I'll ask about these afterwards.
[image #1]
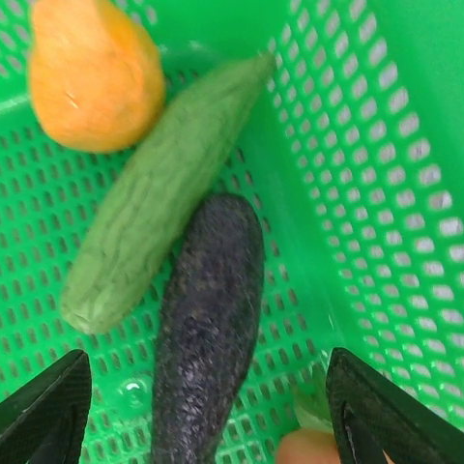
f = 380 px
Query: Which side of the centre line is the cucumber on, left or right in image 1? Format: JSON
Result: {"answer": "left"}
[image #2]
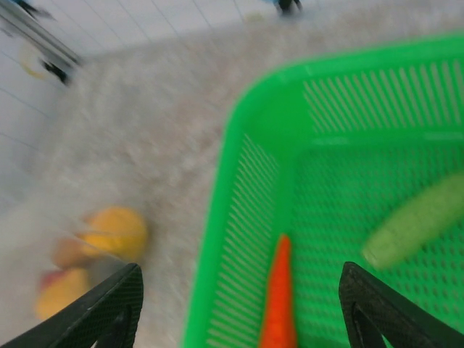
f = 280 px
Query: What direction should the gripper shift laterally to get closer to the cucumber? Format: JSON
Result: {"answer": "right"}
